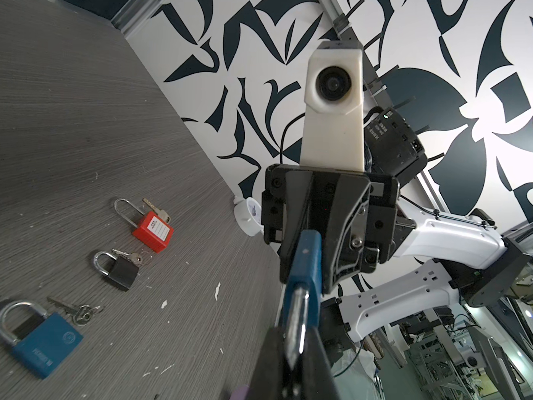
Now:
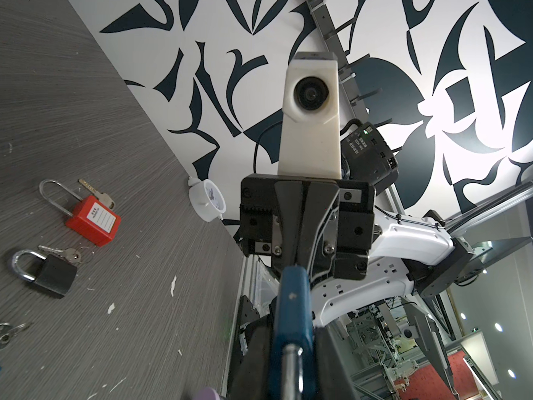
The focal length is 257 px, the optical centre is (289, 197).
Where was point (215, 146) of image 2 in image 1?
[257, 168]
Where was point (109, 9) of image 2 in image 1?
[170, 63]
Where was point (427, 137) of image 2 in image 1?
[474, 141]
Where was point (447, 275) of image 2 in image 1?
[499, 280]
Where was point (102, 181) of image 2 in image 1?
[161, 200]
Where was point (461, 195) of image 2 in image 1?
[526, 201]
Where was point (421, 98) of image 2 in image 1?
[463, 101]
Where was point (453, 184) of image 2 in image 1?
[514, 190]
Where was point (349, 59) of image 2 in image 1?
[379, 73]
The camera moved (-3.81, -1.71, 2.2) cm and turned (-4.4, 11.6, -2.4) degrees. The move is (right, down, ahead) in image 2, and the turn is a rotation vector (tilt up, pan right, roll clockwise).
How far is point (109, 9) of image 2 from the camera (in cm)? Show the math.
Same point in image 1: (170, 63)
Lens distortion: small, but non-square pixels can throw off triangulation
Estimated depth ≈ 55.5 cm
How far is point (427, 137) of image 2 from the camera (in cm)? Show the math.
Same point in image 1: (474, 141)
Lens distortion: small
Without the rotation = (474, 141) rotated by (4.4, -11.6, 2.4) degrees = (409, 134)
Parallax in x = 409 - 427 = -18 px
Pixels from centre = 409 - 289 = 120 px
Depth = (focal length · move right - pixels from centre · move ahead) / parallax = (257 · (-3.81) - 120 · 2.2) / (-18) = (-979.17 - 264) / (-18) = -1243.17 / (-18) = 69.1 cm
